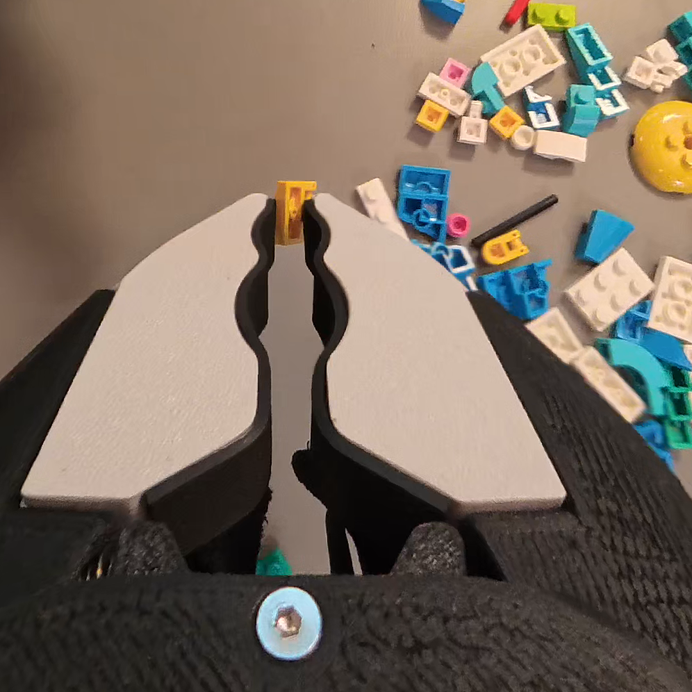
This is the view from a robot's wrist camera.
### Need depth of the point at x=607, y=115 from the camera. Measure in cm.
18.3 cm.

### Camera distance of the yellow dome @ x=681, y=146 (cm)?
18.5 cm.

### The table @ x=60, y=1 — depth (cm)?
16.2 cm.

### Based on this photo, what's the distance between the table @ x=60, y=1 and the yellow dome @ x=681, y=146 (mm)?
214 mm.

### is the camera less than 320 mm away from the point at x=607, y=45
Yes.

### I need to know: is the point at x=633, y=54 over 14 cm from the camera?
Yes.

